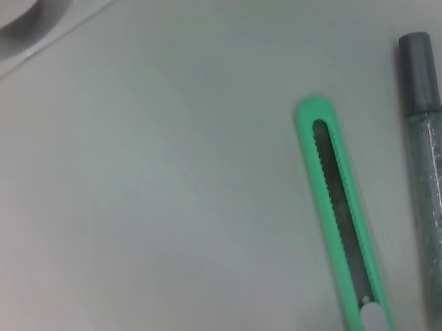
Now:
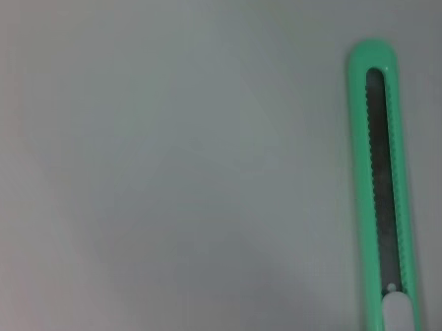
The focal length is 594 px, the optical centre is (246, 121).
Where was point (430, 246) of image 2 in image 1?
[394, 256]
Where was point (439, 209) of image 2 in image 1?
[397, 223]
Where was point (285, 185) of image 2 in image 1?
[267, 218]
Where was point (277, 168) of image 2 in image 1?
[258, 205]
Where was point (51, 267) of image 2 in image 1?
[77, 312]
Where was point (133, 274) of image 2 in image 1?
[147, 309]
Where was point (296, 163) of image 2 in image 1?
[274, 198]
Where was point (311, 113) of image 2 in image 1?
[281, 155]
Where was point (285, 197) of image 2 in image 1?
[268, 228]
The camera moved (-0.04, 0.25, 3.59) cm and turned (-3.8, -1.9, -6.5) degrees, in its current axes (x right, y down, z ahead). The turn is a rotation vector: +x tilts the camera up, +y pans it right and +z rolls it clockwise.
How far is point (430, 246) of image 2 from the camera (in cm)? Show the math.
Same point in image 1: (394, 256)
Lens distortion: small
Without the rotation = (394, 256) rotated by (3.8, 1.9, 6.5) degrees = (399, 233)
Disparity in x = 399 - 430 = -31 px
Pixels from centre = 399 - 246 = 153 px
Depth = (focal length * move right - pixels from centre * move ahead) / disparity = (594 * (-0.04) - 153 * 3.59) / (-31) = (-23.76 - 549.27) / (-31) = -573.03 / (-31) = 18.5 cm
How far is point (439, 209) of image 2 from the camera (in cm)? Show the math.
Same point in image 1: (397, 223)
Lens distortion: small
Without the rotation = (397, 223) rotated by (3.8, 1.9, 6.5) degrees = (406, 201)
Disparity in x = 406 - 439 = -33 px
Pixels from centre = 406 - 246 = 160 px
Depth = (focal length * move right - pixels from centre * move ahead) / disparity = (594 * (-0.04) - 160 * 3.59) / (-33) = (-23.76 - 574.4) / (-33) = -598.16 / (-33) = 18.1 cm
